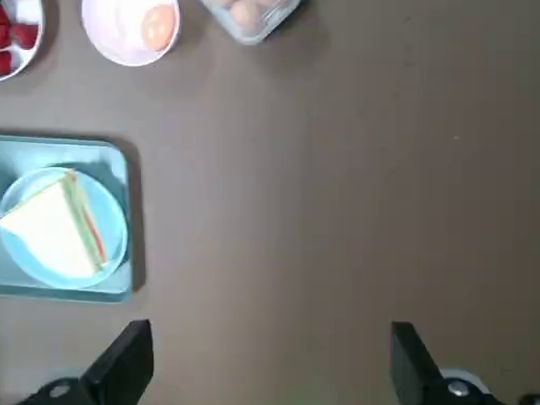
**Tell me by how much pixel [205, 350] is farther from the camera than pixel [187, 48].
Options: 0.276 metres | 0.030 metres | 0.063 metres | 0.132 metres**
0.132 metres

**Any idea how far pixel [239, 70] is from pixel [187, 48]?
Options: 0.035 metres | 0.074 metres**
0.074 metres

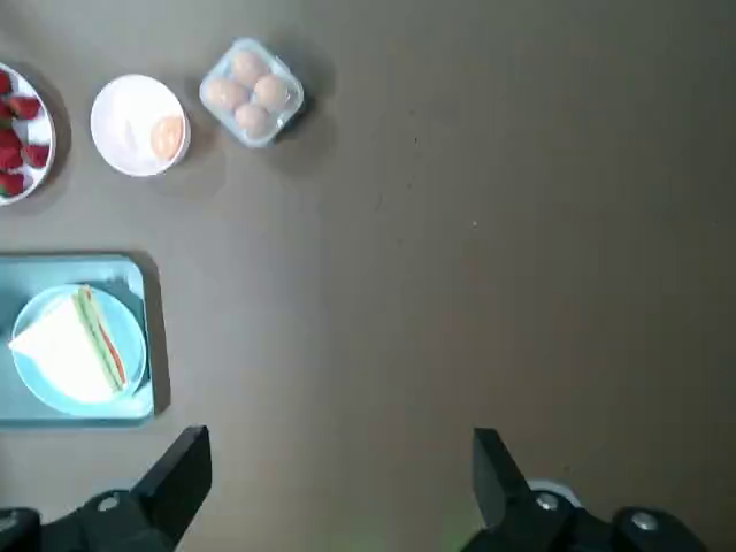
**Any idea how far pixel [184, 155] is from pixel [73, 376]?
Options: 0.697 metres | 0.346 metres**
0.346 metres

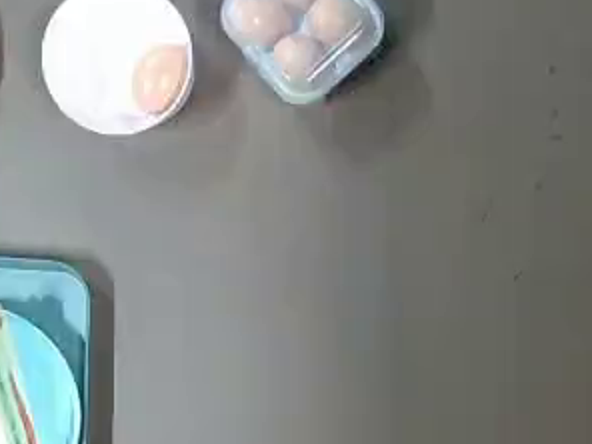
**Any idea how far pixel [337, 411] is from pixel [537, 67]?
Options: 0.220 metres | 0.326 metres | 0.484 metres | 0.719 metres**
0.326 metres

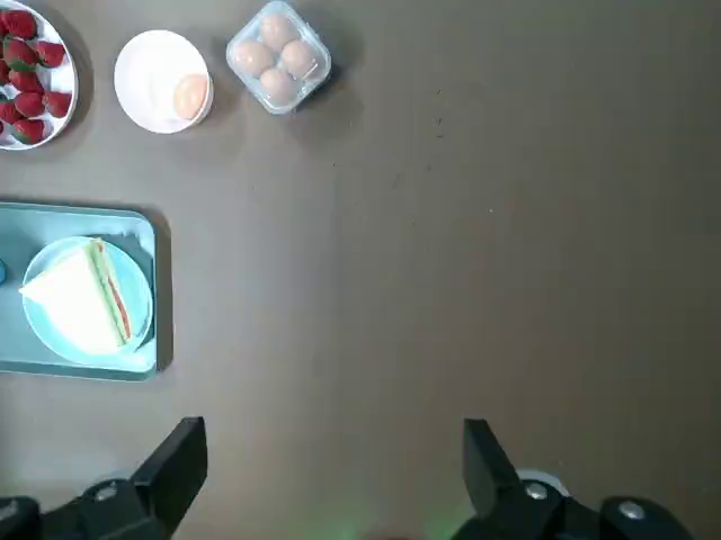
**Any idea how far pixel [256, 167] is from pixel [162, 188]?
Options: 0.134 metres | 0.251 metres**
0.134 metres

